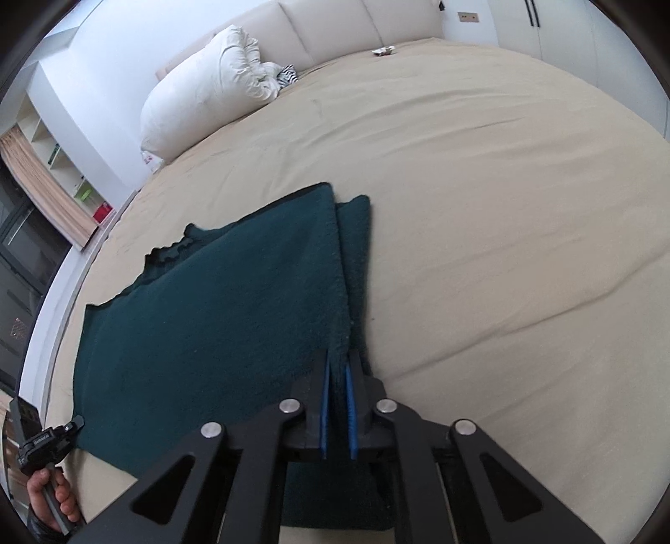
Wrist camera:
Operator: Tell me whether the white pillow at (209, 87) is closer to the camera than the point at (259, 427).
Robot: no
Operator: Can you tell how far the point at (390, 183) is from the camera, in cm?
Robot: 21.9
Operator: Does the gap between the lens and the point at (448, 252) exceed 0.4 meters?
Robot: no
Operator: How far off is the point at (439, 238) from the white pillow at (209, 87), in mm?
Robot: 1018
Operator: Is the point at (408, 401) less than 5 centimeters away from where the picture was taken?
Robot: no
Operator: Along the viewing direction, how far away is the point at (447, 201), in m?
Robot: 0.182
